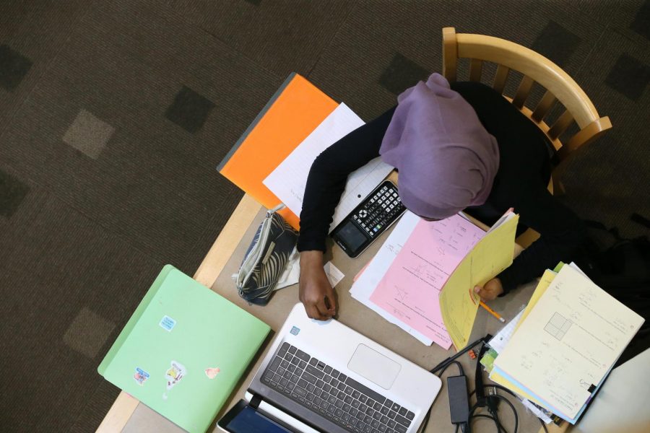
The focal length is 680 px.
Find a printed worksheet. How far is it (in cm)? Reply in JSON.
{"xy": [568, 342], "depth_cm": 138.1}
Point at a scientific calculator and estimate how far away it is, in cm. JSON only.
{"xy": [369, 219], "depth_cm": 159.5}
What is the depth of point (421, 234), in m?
1.58
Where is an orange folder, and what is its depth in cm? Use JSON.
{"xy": [276, 139], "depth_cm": 170.6}
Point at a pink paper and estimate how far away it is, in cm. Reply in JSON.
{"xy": [426, 274], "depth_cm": 156.1}
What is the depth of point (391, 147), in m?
1.48
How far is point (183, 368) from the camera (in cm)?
154.0
